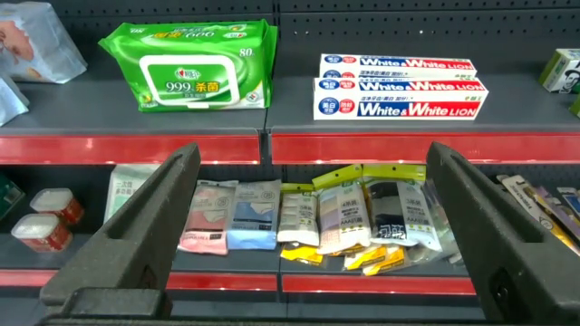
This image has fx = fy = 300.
Would 'it's to the left of the white pack located at (299, 227)' be a correct hint for locating the green wipes pack located at (196, 66) in this photo?
Answer:
yes
If an ultrasonic sensor beside the lens pinged both, which echo would return first: the green wipes pack located at (196, 66) or the white pack located at (299, 227)?
Answer:
the green wipes pack
After mirroring the image left-to-right, would the green wipes pack located at (196, 66) sit to the left or right of the white pack located at (299, 227)?
Answer:
right
